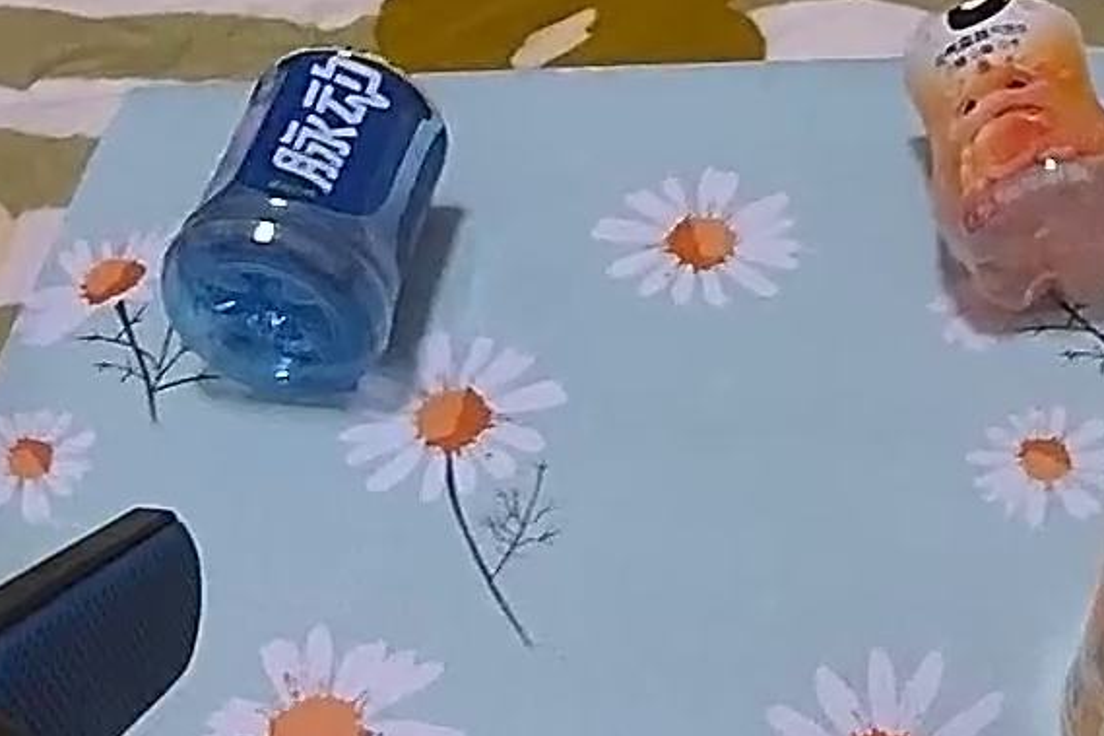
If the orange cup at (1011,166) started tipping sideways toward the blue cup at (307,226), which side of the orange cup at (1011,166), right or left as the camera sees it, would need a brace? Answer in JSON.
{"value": "left"}
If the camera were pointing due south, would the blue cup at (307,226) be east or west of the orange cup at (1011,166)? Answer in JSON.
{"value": "east"}
